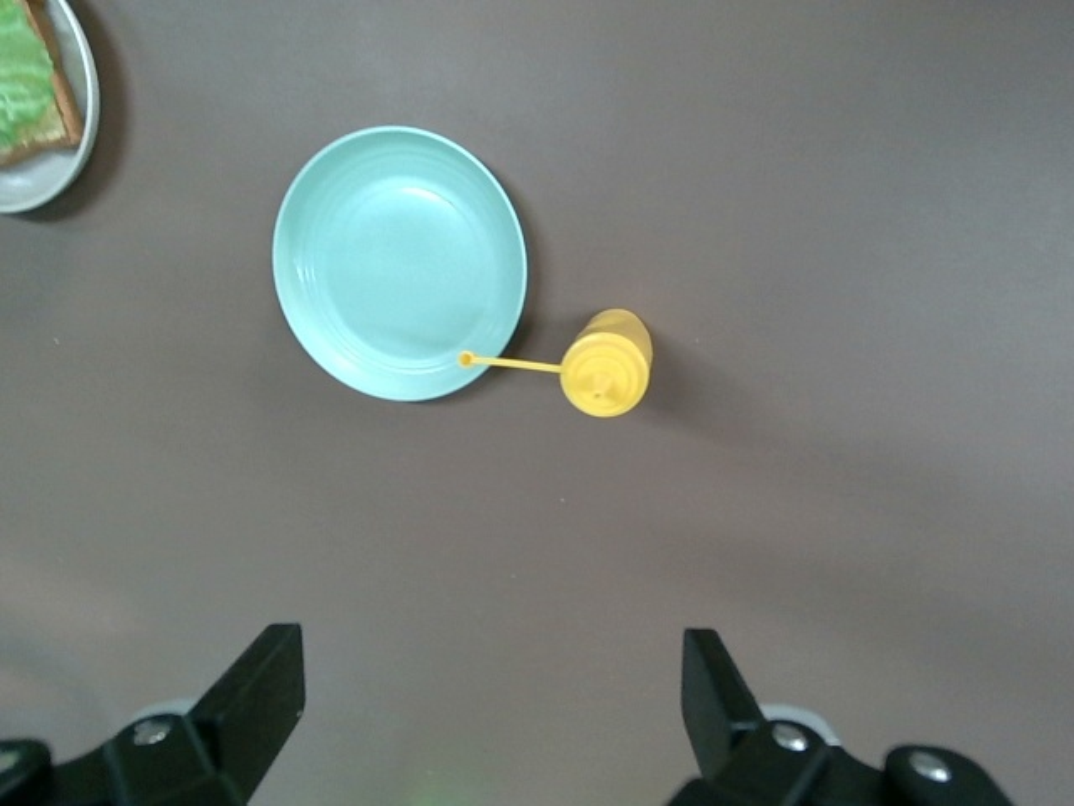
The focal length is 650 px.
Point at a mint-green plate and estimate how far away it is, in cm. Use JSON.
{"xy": [396, 244], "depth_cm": 49.7}
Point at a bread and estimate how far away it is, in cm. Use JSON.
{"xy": [39, 109], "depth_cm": 49.3}
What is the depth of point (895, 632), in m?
0.51
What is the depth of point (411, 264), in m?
0.50
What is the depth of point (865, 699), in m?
0.52
